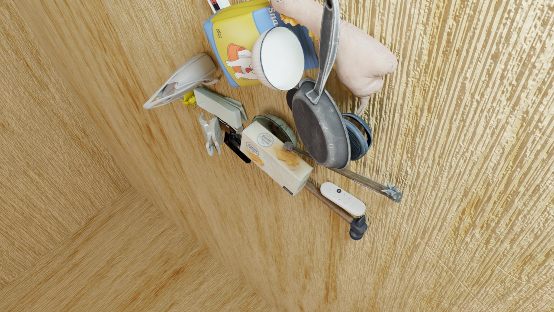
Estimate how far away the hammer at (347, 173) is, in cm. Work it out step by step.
Edges: (285, 142), (402, 196)
Actual size across the view: about 30.5 cm
Size in pixels = sqrt((402 - 285)^2 + (196 - 142)^2) = 129 px
Focal length: about 400 px
Distance = focal length * actual size / size in pixels = 400 * 30.5 / 129 = 94.6 cm
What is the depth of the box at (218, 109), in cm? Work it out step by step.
Edges: (195, 88), (246, 121)
Actual size across the view: about 18.6 cm
Size in pixels = sqrt((246 - 195)^2 + (121 - 88)^2) = 61 px
Distance = focal length * actual size / size in pixels = 400 * 18.6 / 61 = 122.0 cm
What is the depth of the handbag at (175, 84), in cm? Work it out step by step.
Edges: (144, 108), (217, 77)
Actual size across the view: about 22.4 cm
Size in pixels = sqrt((217 - 144)^2 + (108 - 77)^2) = 79 px
Distance = focal length * actual size / size in pixels = 400 * 22.4 / 79 = 113.4 cm
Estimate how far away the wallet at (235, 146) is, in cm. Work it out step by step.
Edges: (224, 133), (251, 160)
Actual size across the view: about 12.3 cm
Size in pixels = sqrt((251 - 224)^2 + (160 - 133)^2) = 38 px
Distance = focal length * actual size / size in pixels = 400 * 12.3 / 38 = 129.5 cm
